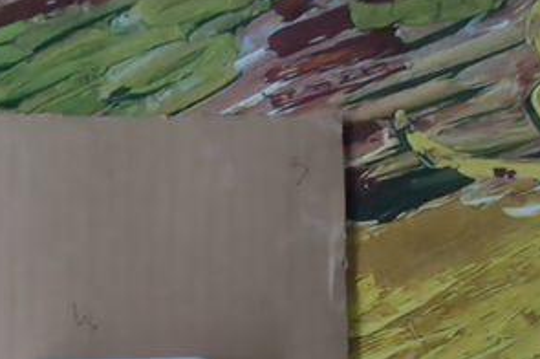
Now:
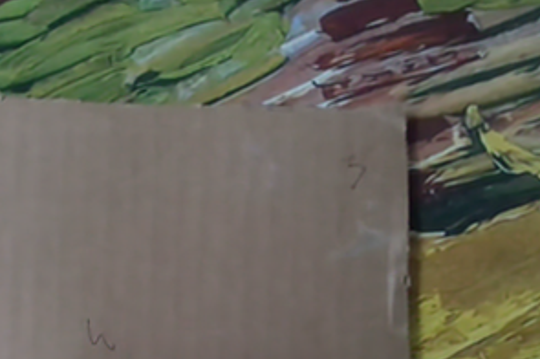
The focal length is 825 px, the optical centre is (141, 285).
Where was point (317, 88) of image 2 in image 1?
[266, 99]
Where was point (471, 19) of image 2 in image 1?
[398, 34]
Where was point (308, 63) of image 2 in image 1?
[258, 76]
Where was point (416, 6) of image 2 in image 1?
[350, 24]
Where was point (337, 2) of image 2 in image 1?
[282, 23]
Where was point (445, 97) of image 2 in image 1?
[376, 104]
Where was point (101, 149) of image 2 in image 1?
[81, 156]
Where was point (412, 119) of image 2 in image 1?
[348, 124]
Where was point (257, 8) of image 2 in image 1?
[213, 29]
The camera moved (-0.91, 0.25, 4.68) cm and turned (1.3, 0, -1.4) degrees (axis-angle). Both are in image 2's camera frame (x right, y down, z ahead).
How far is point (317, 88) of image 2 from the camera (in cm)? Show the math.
In image 1: (266, 99)
Lens distortion: small
Without the rotation = (266, 99) rotated by (-1.3, 0, 1.4) degrees = (270, 122)
Shift in x = 270 - 317 = -47 px
Pixels from centre = 270 - 141 = 129 px
Depth = (focal length * move right - pixels from centre * move ahead) / shift = (825 * (-0.91) - 129 * 4.68) / (-47) = (-750.75 - 603.72) / (-47) = -1354.47 / (-47) = 28.8 cm
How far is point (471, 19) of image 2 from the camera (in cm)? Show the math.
In image 1: (398, 34)
Lens distortion: small
Without the rotation = (398, 34) rotated by (-1.3, 0, 1.4) degrees = (402, 61)
Shift in x = 402 - 471 = -69 px
Pixels from centre = 402 - 141 = 261 px
Depth = (focal length * move right - pixels from centre * move ahead) / shift = (825 * (-0.91) - 261 * 4.68) / (-69) = (-750.75 - 1221.48) / (-69) = -1972.23 / (-69) = 28.6 cm
